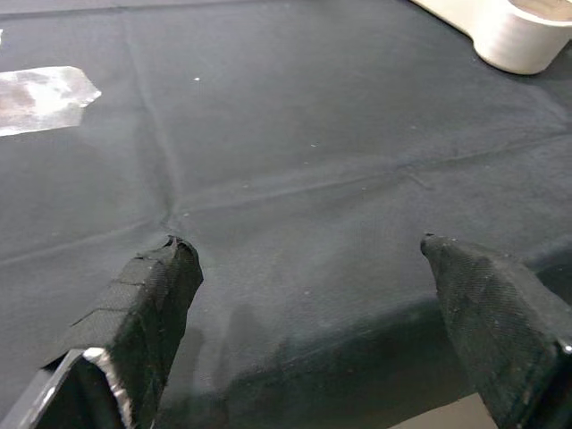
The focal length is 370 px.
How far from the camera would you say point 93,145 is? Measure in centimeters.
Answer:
19.9 centimeters
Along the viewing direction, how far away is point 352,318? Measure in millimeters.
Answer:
154 millimeters
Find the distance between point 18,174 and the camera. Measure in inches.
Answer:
7.1 inches
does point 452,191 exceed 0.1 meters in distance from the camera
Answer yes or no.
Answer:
yes
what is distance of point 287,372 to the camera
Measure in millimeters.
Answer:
141 millimeters
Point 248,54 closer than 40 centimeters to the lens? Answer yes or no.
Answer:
yes
